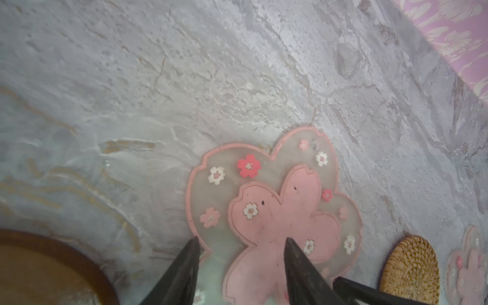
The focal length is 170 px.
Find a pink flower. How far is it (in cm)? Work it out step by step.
Location: (249, 165)
Endpoints: (239, 173), (258, 161)
Size in pixels = √((258 − 239)² + (173 − 161)²) = 22 px
Real size ≈ 1.5 cm
Depth = focal length × real size / size in pixels = 170 × 1.5 / 22 = 11.6 cm
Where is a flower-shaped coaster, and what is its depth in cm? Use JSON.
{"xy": [260, 198], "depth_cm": 11.4}
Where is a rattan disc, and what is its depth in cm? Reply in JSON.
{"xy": [410, 270], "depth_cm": 17.7}
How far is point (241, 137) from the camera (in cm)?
11.1
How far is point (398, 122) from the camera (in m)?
0.184
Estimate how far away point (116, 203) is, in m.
0.084
